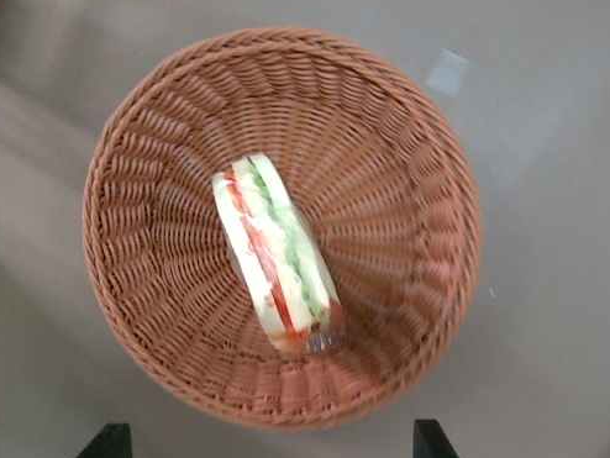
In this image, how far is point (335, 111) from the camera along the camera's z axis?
14.79 inches

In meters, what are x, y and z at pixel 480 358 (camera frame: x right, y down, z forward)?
(0.147, 0.109, 0.394)

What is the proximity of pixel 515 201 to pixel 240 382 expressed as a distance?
0.264 m

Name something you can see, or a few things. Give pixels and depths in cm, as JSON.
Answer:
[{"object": "sandwich", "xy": [275, 254], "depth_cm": 30.1}, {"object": "basket", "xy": [400, 173], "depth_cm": 37.4}]

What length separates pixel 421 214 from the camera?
372 millimetres

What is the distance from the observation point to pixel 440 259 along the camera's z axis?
1.156ft

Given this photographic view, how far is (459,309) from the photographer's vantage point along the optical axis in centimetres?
33.6

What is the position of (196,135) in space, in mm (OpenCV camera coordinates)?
(-87, -75, 388)

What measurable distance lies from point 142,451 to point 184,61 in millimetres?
350

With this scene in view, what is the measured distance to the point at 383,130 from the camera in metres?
0.367

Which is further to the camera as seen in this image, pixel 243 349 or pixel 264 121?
pixel 243 349

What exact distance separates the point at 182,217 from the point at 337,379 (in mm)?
182

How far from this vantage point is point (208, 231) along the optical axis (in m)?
0.391

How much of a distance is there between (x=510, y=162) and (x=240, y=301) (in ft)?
0.798

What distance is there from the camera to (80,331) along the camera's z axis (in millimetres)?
435

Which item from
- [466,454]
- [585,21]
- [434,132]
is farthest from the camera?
[466,454]

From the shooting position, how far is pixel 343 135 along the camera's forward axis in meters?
0.374

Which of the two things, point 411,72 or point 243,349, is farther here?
point 243,349
